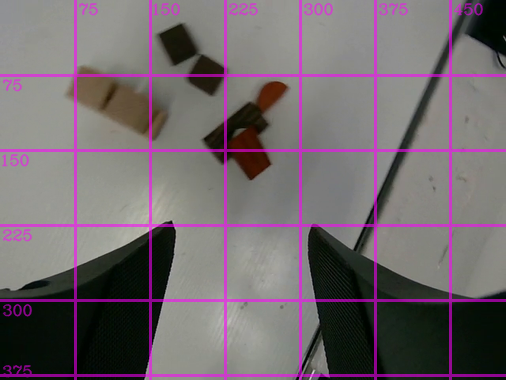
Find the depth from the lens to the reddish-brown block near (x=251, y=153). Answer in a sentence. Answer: The image puts the reddish-brown block near (x=251, y=153) at a depth of 11.8 in.
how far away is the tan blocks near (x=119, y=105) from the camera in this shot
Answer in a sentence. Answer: The depth of the tan blocks near (x=119, y=105) is 10.3 in.
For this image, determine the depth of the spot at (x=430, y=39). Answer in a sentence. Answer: Relative to the camera, the spot at (x=430, y=39) sits at a depth of 13.0 in.
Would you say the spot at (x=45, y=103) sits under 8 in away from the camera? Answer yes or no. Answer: No
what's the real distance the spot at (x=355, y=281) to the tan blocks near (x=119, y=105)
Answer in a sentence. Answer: Going straight from the spot at (x=355, y=281) to the tan blocks near (x=119, y=105) covers 9.8 in.
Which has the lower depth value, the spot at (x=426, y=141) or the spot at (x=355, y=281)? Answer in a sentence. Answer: The nearer to the camera, of the spot at (x=426, y=141) and the spot at (x=355, y=281), is the spot at (x=355, y=281).
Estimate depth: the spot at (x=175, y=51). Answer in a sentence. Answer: Along the camera's viewing axis, the spot at (x=175, y=51) is 11.6 in out.
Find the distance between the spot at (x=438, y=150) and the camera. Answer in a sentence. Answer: The camera sees the spot at (x=438, y=150) at a depth of 13.1 in.
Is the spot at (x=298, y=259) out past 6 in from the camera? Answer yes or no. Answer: Yes
